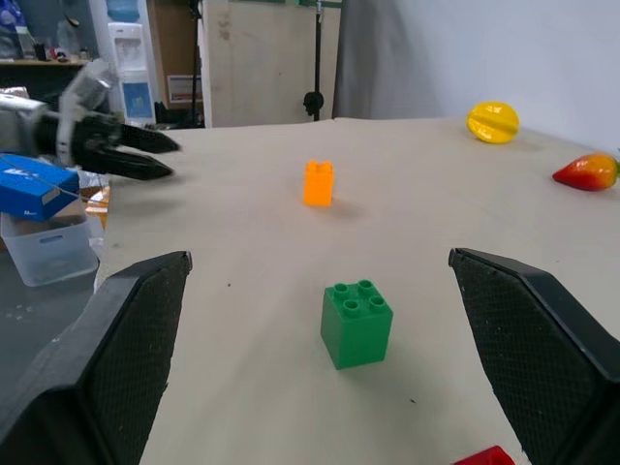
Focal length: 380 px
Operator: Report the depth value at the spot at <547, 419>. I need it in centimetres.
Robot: 6.6 centimetres
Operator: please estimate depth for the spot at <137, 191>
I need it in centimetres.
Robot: 42.9 centimetres
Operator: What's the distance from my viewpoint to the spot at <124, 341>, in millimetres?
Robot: 65 millimetres
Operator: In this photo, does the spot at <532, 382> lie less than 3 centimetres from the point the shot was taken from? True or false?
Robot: false
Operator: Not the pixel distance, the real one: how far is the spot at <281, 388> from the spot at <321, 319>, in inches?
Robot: 2.4 inches
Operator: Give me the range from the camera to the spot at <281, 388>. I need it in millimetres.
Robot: 207 millimetres
